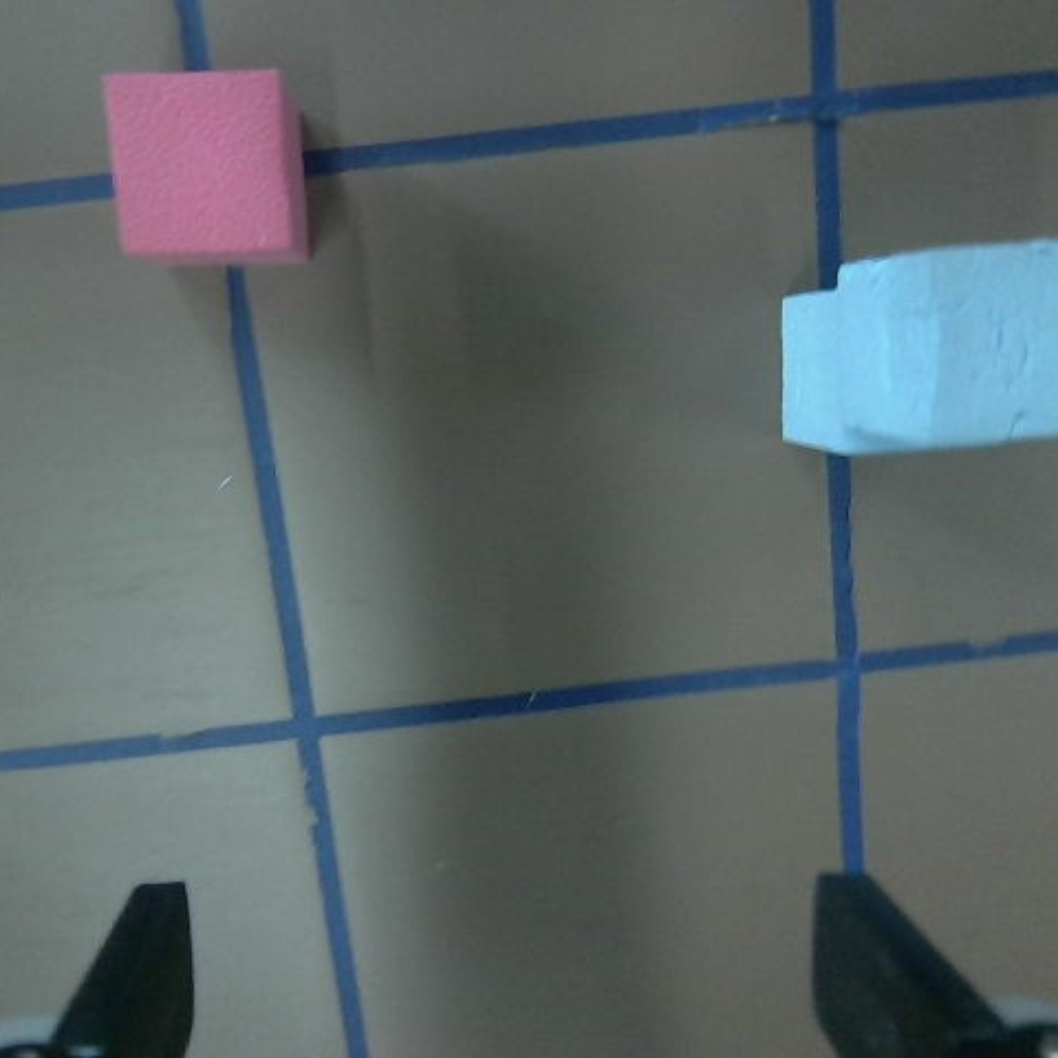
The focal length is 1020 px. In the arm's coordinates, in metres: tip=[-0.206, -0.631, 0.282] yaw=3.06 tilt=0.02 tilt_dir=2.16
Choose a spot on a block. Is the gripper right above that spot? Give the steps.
Block: pixel (206, 144)
Spot straight below the gripper: (439, 579)
Offset right in the image ≈ -0.079 m
Offset up in the image ≈ 0.165 m
Image right, in the arm's axes = (cos(yaw), sin(yaw)) = (cos(3.06), sin(3.06)) = (-0.997, 0.082)
Image up, in the arm's axes = (-sin(yaw), cos(yaw)) = (-0.082, -0.997)
Move = offset right · image right + offset up · image up = -0.079 · (-0.997, 0.082) + 0.165 · (-0.082, -0.997) = (0.065, -0.171) m
Goal = tip + move = (-0.206, -0.631) + (0.065, -0.171) = (-0.141, -0.802) m
Distance to move = √(0.065² + (-0.171)²) = 0.183 m
Lined up (within 0.02 m)? 0.183 ≥ 0.02, so no
